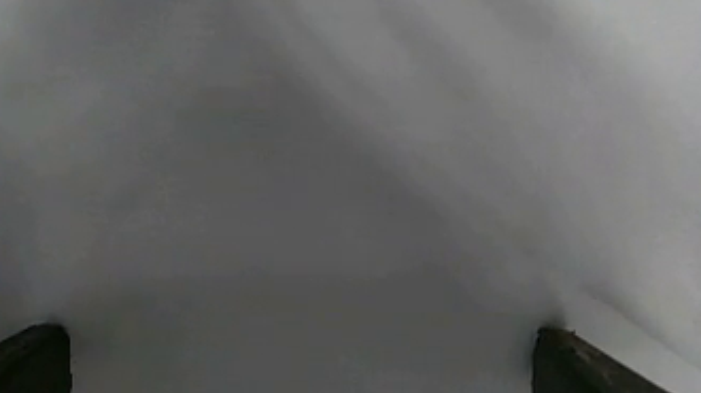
Input: Under 11 cm from my fingertips to the cloth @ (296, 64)? Yes or no?
Output: Yes
